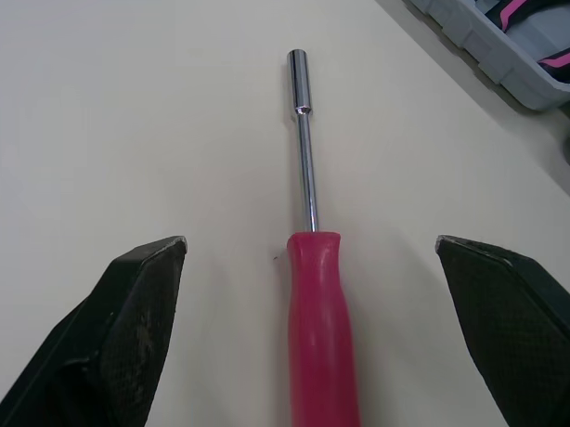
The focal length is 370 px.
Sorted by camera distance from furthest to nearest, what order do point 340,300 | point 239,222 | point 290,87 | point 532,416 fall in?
point 290,87
point 239,222
point 340,300
point 532,416

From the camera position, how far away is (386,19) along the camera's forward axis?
18.3 centimetres

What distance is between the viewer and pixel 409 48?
0.177m

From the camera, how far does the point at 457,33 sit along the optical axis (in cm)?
17.4

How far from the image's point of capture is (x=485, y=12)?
6.96 inches

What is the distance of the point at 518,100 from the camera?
0.168 m

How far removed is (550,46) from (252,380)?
0.655 feet

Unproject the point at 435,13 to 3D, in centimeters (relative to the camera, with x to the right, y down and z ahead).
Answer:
(7.4, -9.8, 17.7)

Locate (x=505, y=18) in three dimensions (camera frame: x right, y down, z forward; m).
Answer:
(0.101, -0.090, 0.167)

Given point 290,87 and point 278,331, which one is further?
point 290,87

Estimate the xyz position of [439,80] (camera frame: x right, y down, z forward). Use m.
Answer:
(0.073, -0.063, 0.172)

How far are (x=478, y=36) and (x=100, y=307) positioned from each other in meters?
0.187

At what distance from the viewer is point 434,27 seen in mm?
184

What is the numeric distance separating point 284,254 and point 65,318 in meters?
0.083

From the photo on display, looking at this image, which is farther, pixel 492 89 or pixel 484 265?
pixel 492 89

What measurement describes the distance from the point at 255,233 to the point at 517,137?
0.128m

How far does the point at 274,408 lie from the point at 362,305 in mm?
45

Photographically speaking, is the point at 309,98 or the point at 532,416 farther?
the point at 309,98

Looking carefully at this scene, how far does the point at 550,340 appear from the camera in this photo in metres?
0.060

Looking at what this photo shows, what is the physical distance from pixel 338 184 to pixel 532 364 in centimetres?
9.4

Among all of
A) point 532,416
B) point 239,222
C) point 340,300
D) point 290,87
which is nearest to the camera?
point 532,416

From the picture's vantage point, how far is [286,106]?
0.157 meters

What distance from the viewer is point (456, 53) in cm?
18.0
